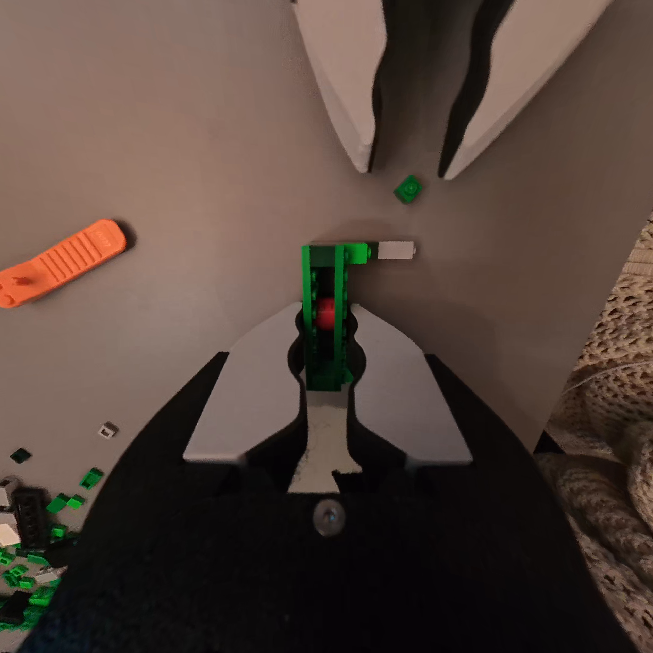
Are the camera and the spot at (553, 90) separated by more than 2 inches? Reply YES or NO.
YES
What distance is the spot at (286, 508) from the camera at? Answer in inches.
about 2.0 inches
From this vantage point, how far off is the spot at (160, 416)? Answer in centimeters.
about 7.2 centimeters
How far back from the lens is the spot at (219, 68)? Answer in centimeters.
about 11.3 centimeters
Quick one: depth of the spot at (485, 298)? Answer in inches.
about 5.7 inches
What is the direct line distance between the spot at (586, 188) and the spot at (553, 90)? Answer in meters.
about 0.045 meters
